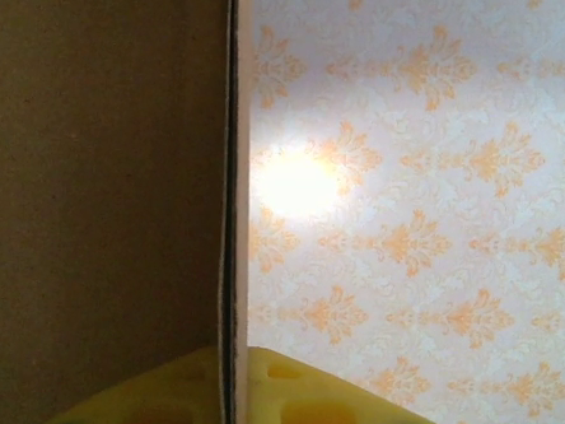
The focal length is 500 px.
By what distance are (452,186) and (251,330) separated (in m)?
0.212

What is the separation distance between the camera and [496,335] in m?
0.457

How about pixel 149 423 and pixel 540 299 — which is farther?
pixel 540 299

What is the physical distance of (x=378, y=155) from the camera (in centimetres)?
39.4

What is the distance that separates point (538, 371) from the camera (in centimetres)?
47.1

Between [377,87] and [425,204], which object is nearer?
[377,87]

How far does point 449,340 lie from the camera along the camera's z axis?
0.459m

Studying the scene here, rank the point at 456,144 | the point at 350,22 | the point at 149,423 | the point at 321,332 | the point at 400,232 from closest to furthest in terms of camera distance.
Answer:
the point at 149,423, the point at 350,22, the point at 456,144, the point at 400,232, the point at 321,332

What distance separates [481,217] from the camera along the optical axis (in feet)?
1.360

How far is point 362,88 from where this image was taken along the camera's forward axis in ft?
1.228

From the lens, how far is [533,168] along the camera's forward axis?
0.399 meters

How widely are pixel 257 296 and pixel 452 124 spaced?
213 mm

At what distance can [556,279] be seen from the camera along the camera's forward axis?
436 mm

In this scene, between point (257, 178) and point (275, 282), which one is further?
point (275, 282)

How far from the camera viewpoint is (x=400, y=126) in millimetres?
386

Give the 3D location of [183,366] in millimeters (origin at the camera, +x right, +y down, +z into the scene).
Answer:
(-17, 26, 83)

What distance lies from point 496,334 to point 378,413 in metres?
0.430

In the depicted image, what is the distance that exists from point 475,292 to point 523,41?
8.08 inches

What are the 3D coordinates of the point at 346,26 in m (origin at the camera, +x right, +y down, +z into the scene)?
(0.046, -0.134, 0.357)

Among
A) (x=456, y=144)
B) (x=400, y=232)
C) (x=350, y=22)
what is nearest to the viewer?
(x=350, y=22)

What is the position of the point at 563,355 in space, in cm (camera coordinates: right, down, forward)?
(24.5, 12.6, 46.5)

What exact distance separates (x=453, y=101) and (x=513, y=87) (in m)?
0.043

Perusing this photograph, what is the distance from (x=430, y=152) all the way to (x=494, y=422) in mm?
275
